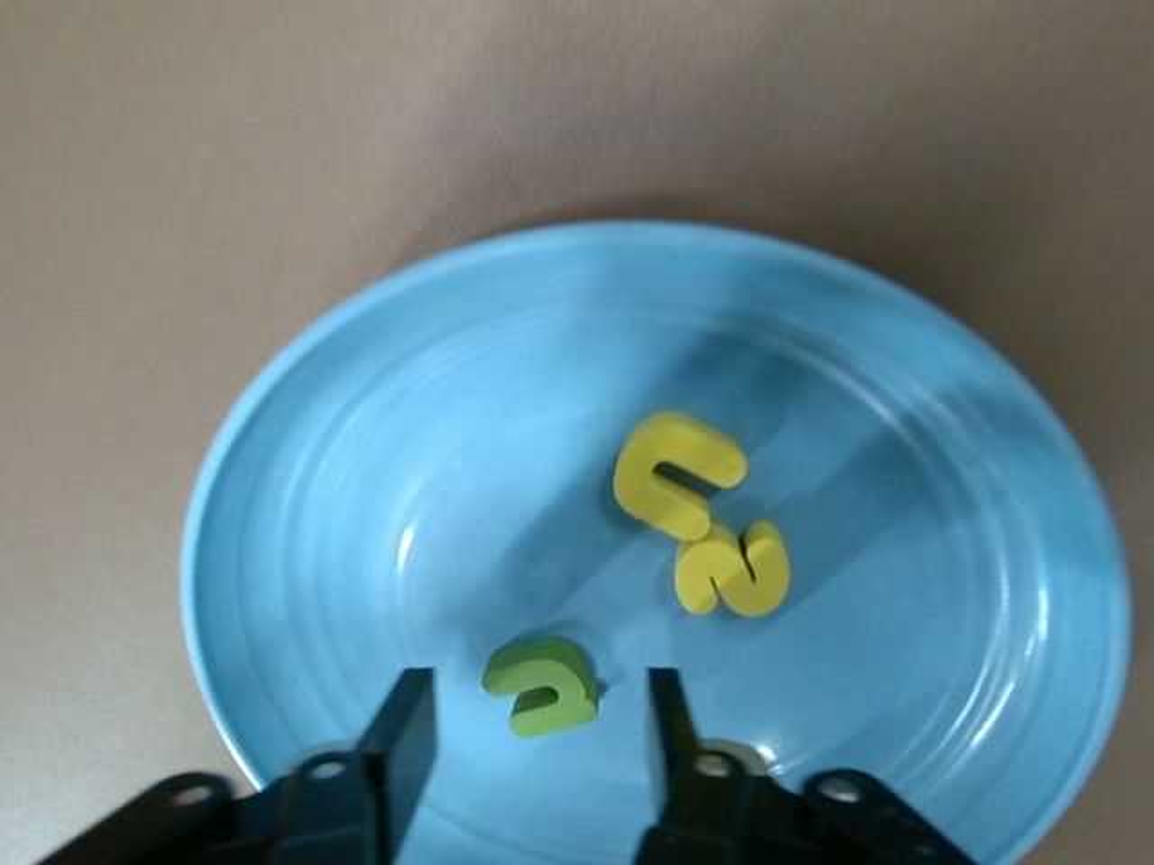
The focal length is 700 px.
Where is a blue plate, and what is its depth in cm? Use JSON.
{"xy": [325, 487], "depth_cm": 15.2}
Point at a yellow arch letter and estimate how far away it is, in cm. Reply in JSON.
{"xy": [644, 474], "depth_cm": 13.9}
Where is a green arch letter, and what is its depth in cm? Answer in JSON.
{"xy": [541, 685], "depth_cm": 17.2}
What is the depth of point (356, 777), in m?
0.113
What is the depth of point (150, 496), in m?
0.171
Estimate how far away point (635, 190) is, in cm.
13.1
